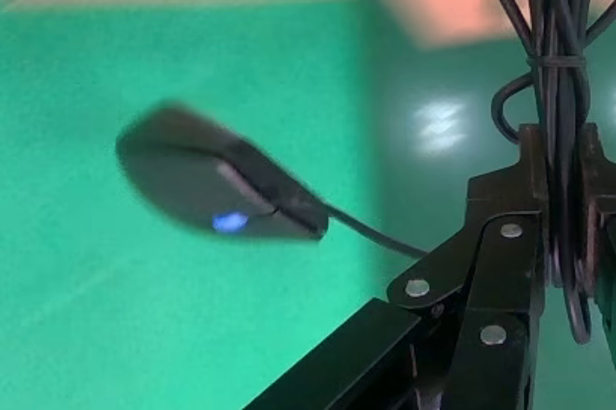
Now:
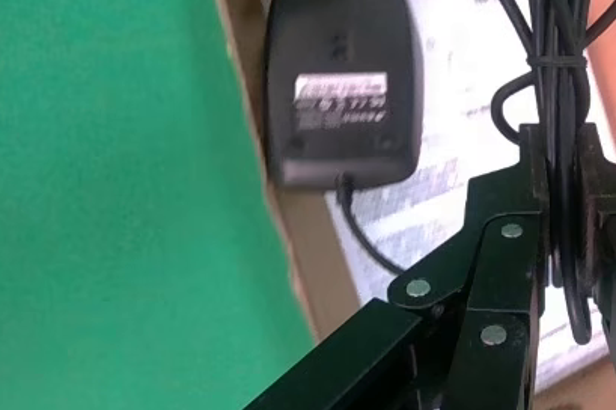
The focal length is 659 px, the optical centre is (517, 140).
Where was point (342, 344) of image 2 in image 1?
on the gripper
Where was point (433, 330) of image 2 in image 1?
on the gripper
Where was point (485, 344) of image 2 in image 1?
on the gripper
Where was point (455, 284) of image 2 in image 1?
on the gripper
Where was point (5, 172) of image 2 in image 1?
out of view
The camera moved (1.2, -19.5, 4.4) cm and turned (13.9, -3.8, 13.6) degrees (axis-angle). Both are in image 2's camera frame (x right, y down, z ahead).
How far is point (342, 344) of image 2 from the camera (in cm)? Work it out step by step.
Same point in image 1: it moves with the camera, so can't triangulate
Estimated depth ≈ 8.9 cm
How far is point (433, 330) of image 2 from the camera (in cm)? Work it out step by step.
Same point in image 1: it moves with the camera, so can't triangulate
Estimated depth ≈ 9.8 cm
